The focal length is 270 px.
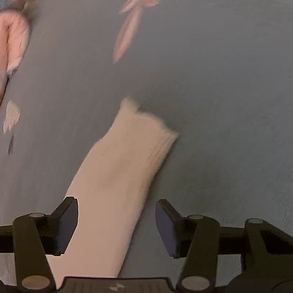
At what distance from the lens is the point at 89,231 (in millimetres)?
241

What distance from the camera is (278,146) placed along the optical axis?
144 millimetres

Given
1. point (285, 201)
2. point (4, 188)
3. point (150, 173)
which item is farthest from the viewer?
point (4, 188)

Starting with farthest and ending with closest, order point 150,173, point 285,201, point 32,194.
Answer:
point 32,194, point 150,173, point 285,201

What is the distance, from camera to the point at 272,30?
6.13 inches

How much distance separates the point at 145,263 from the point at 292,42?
7.36 inches

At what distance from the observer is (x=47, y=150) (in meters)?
0.359

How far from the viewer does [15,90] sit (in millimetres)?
560

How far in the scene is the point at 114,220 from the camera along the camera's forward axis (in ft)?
0.724

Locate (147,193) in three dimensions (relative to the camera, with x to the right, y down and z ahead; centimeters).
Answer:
(0.1, 3.6, 20.6)

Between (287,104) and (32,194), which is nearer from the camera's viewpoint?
(287,104)

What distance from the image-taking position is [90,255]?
23.4 cm

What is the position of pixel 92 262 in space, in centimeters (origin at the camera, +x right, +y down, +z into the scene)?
(-4.8, 10.7, 23.0)

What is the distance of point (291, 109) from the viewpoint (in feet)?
0.464

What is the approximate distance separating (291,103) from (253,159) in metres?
0.041

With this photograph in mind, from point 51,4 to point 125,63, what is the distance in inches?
15.72

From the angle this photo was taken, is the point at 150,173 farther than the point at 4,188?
No

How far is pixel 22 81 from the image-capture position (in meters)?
0.531

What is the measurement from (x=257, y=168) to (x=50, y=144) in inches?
11.22

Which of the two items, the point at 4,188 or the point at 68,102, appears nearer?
the point at 68,102

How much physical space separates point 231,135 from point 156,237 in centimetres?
9.1

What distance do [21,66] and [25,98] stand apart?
0.475 feet

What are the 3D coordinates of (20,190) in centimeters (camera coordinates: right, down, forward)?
(-20.4, 7.4, 40.7)
